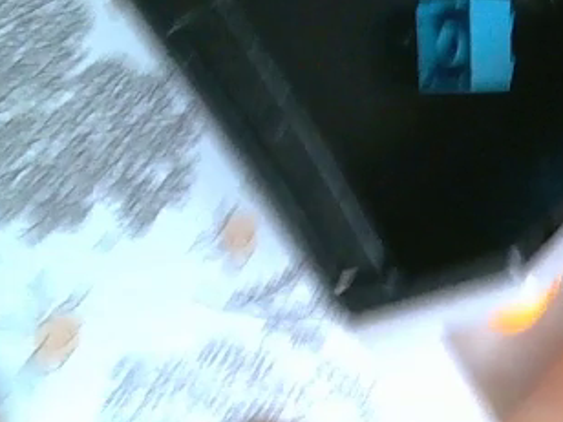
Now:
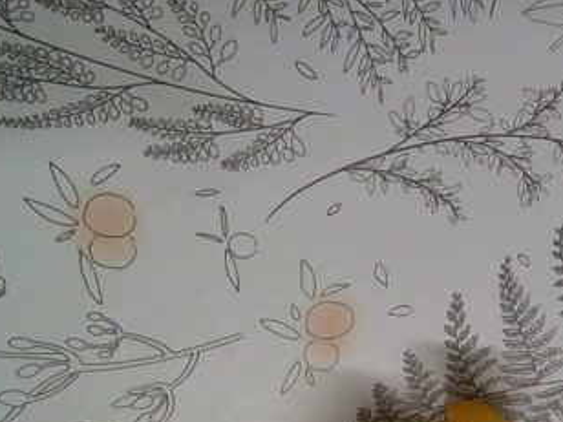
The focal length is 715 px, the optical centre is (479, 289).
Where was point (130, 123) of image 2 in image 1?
out of view
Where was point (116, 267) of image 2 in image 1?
out of view
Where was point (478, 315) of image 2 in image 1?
out of view
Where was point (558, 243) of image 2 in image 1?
out of view
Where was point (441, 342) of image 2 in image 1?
out of view
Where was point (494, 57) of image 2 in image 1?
out of view
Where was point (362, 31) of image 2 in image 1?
out of view
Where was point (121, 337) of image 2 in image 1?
out of view
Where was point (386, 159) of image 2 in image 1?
out of view
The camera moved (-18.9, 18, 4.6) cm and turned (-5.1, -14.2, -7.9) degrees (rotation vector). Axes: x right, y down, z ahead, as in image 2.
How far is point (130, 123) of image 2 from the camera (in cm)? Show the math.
Match in image 1: out of view, so can't triangulate
Depth by eye ≈ 15.4 cm
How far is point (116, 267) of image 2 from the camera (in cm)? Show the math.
Match in image 1: out of view, so can't triangulate
Depth by eye ≈ 16.2 cm
